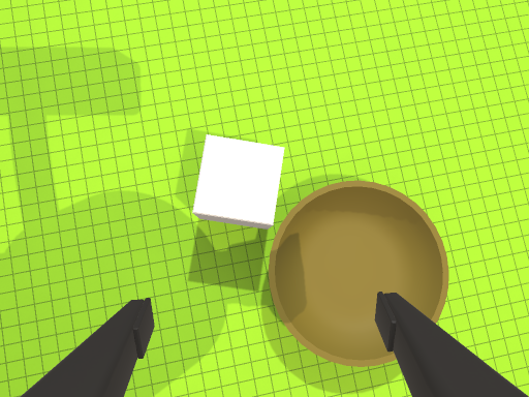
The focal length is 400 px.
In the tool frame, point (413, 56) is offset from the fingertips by 87 millimeters right, 74 millimeters up and 131 millimeters forward.
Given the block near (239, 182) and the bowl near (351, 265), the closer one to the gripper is the block.
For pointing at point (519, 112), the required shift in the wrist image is up.
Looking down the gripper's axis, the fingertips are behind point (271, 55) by 126 millimeters.
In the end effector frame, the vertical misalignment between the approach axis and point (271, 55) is 74 millimeters up.
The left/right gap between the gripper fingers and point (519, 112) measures 147 millimeters right.
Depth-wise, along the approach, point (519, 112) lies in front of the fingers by 117 millimeters.
